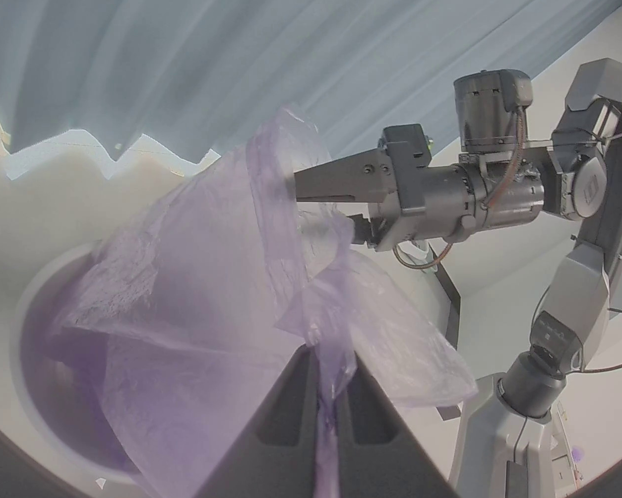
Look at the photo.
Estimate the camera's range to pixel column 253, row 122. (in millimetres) approx. 667 mm
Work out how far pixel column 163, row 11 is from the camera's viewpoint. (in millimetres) approx. 272 mm
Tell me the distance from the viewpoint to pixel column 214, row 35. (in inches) approx. 15.6 in
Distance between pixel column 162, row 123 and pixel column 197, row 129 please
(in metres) approx. 0.091 m
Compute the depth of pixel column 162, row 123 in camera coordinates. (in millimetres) approx. 539 mm
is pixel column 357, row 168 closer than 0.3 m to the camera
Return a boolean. true
